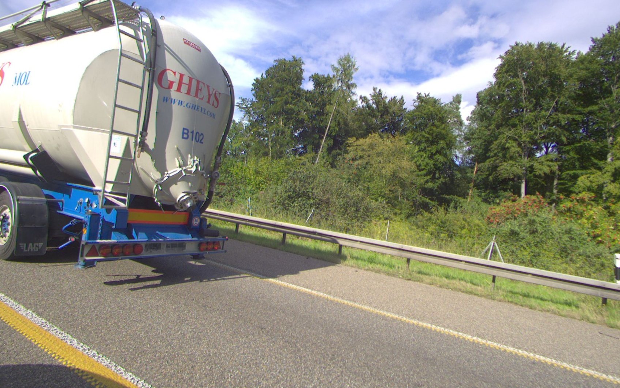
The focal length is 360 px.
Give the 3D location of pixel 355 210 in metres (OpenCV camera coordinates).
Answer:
(2.35, 0.83, 18.55)

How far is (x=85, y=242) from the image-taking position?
7673 millimetres

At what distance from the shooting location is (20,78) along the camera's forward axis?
5370mm

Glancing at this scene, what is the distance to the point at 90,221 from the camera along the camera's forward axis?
5194mm

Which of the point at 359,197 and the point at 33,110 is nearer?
the point at 33,110

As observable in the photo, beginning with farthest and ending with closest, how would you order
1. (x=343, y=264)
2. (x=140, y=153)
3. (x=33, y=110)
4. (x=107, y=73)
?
(x=343, y=264), (x=33, y=110), (x=140, y=153), (x=107, y=73)

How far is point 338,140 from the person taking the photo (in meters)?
78.4

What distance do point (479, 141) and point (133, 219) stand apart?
188 ft

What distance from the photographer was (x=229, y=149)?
593cm

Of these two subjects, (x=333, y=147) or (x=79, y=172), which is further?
(x=333, y=147)

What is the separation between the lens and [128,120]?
4.64m

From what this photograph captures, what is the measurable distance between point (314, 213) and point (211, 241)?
1302cm

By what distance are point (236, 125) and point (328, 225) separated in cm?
1252

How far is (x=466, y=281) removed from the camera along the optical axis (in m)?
8.71

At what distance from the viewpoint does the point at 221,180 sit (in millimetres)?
5846

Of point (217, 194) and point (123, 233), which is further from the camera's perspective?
point (217, 194)

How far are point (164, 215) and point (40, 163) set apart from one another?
5.94 ft

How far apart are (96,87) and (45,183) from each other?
2.69 metres

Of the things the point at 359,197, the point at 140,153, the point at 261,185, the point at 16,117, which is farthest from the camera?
the point at 261,185

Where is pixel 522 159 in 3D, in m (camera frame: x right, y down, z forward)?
(26.45, -4.15, 44.98)

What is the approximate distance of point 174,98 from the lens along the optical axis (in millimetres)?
4779

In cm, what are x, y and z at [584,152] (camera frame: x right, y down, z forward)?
(3676, -532, 4838)

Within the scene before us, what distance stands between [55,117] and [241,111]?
2555mm
